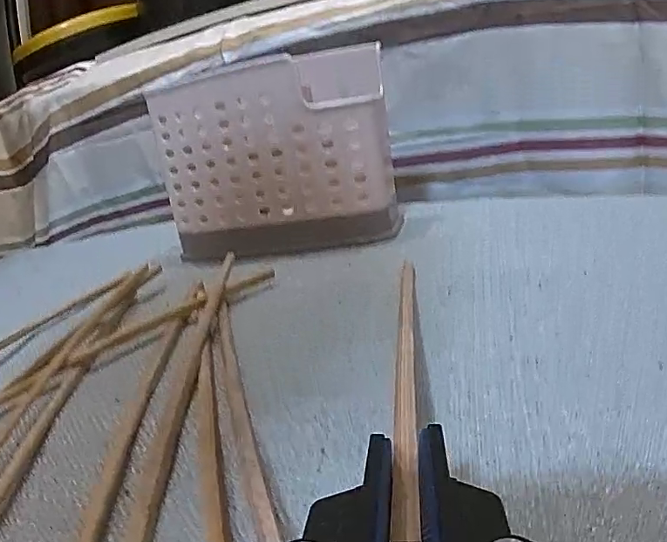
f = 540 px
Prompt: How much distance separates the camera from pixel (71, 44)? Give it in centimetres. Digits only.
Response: 81.3

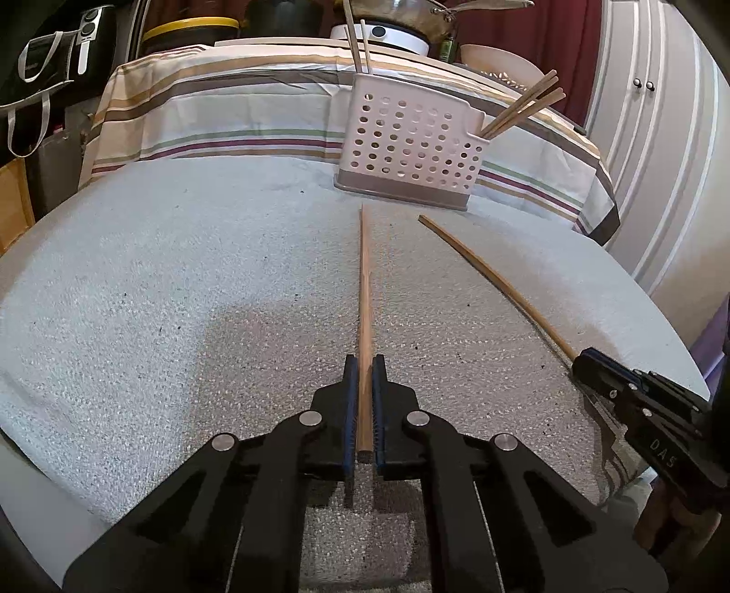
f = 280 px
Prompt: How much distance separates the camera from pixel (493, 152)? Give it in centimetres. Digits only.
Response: 47.3

